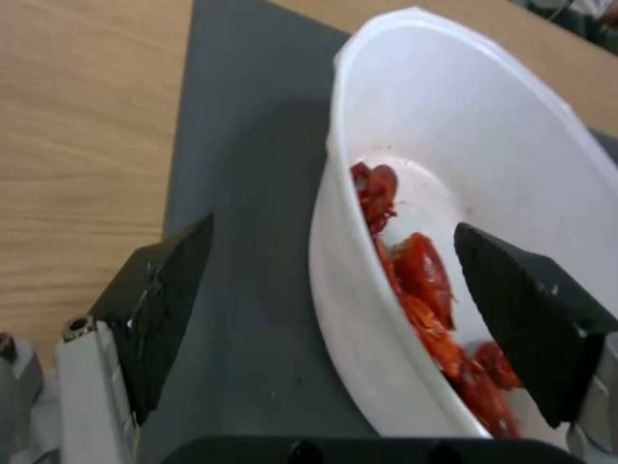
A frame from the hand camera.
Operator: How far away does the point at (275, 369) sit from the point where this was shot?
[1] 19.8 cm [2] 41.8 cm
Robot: 1
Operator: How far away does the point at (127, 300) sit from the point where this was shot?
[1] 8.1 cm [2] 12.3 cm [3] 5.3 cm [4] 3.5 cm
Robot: 1
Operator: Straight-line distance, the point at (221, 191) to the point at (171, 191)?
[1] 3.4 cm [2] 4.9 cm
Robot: 1
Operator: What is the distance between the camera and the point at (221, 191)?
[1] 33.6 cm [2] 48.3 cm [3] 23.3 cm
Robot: 3
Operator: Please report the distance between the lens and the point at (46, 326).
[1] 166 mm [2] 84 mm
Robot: 1
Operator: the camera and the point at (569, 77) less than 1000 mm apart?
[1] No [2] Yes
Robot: 2
